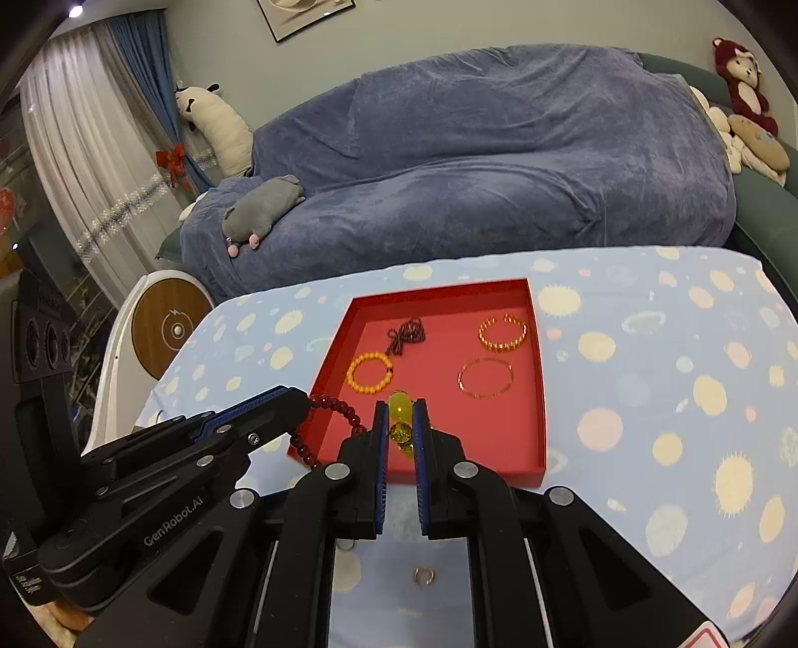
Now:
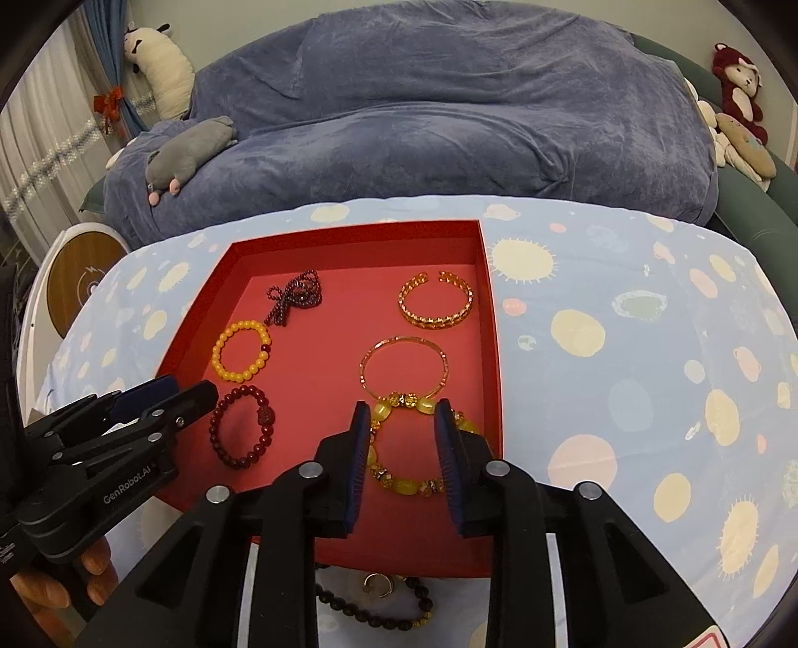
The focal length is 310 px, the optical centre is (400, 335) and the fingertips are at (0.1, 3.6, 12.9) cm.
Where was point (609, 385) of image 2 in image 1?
[618, 378]
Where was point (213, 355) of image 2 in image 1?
[348, 377]
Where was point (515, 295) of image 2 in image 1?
[554, 326]
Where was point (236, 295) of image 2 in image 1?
[358, 335]
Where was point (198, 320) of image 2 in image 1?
[336, 354]
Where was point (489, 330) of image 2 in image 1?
[535, 348]
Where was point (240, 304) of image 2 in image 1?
[361, 341]
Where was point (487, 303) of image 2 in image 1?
[534, 334]
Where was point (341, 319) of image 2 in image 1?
[440, 349]
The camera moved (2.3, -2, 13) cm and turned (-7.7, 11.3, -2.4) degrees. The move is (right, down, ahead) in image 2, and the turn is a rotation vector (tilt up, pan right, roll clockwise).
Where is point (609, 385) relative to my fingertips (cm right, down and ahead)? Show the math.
Same point in image 1: (618, 378)
Lens distortion: too large to triangulate
Depth ~ 18.2 cm
Right of the camera ~ 14.8 cm
Down from the camera ~ 3.6 cm
Offset = (right, down, depth) - fingertips = (14.8, 3.6, 18.2) - (0.1, 3.6, 12.9) = (14.7, 0.0, 5.3) cm
Between the fingers? no
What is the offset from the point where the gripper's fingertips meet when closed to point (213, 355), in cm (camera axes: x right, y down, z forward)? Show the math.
Same point in image 1: (348, 377)
Lens distortion: too large to triangulate
Depth ~ 23.8 cm
Right of the camera ~ -16.6 cm
Down from the camera ~ 1.8 cm
Offset = (right, down, depth) - fingertips = (-16.6, 1.8, 23.8) - (0.1, 3.6, 12.9) = (-16.7, -1.8, 10.9) cm
Between the fingers? no
